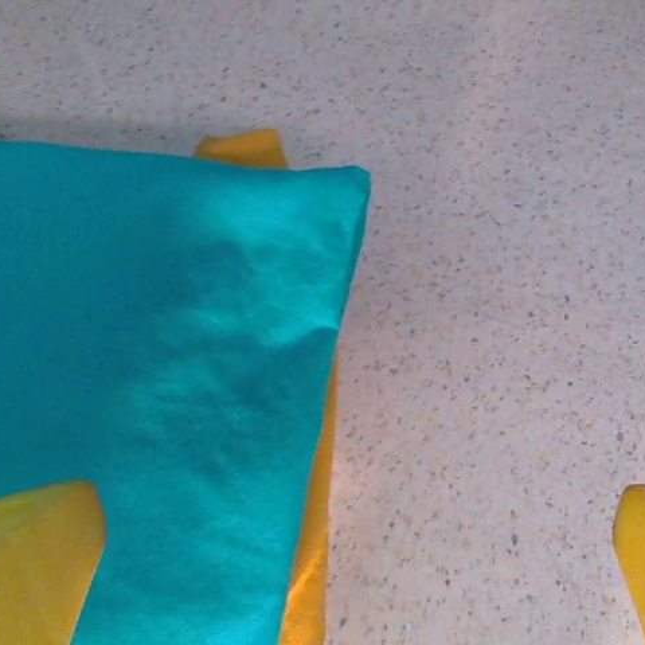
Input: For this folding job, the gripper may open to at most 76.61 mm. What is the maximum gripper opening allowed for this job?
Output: 76.61 mm
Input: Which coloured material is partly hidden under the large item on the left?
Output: The orange-yellow material
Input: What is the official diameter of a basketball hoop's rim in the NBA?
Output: An NBA basketball rim is 18 inches (about 46 cm) in diameter.
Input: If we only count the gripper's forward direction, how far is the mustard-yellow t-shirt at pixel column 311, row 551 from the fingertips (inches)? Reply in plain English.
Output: The along-axis distance from the fingertips to the mustard-yellow t-shirt at pixel column 311, row 551 works out to 2.6 inches.
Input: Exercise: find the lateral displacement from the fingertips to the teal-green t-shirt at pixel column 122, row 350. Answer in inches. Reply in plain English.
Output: I need to move sideways to line up with the teal-green t-shirt at pixel column 122, row 350, and the move is 3.1 inches to the left.
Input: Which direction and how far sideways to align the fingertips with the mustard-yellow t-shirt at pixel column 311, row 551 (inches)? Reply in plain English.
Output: With respect to the gripper tips, the lateral displacement of the mustard-yellow t-shirt at pixel column 311, row 551 is 0.7 inches to the left.
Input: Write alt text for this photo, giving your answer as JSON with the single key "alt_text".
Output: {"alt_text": "Teal sheet of material over an orange-yellow piece on a speckled surface, seen between two yellow gripper fingers"}
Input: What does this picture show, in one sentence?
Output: A creased teal, fabric-like item lies over an orange-yellow one on a pale speckled surface, with yellow gripper fingertips at the lower left and right edges.
